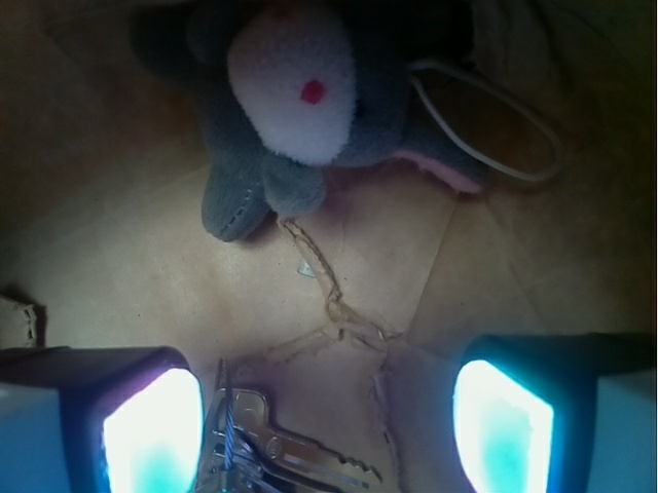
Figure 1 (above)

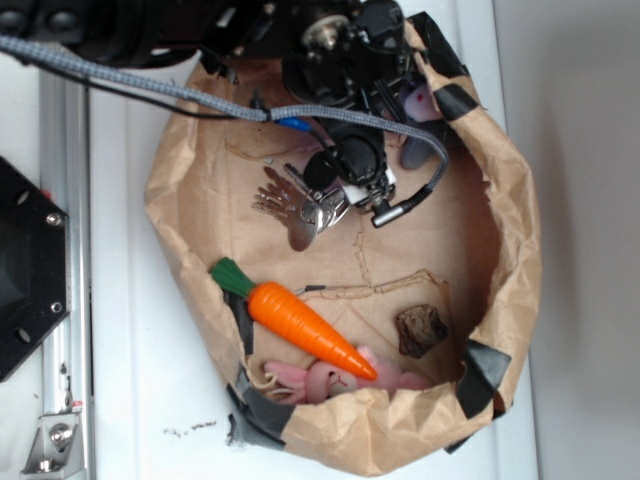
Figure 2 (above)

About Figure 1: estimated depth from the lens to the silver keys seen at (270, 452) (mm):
99
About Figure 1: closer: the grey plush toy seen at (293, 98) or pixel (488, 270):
grey plush toy seen at (293, 98)
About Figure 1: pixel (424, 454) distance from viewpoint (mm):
97
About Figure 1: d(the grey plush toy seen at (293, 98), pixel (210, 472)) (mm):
105
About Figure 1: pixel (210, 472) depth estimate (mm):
98
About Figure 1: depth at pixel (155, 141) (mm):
106
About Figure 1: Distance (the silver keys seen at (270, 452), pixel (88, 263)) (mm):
84
